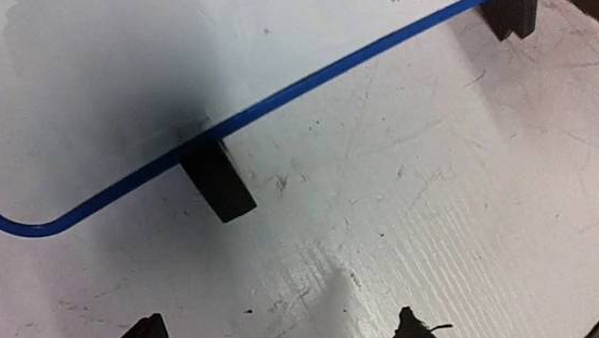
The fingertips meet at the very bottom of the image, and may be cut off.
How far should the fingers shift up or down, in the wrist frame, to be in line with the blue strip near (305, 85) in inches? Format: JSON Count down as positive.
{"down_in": -2.1}

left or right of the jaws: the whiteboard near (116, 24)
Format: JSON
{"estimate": "left"}

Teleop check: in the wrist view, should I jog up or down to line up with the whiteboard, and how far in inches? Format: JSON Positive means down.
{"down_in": -3.1}

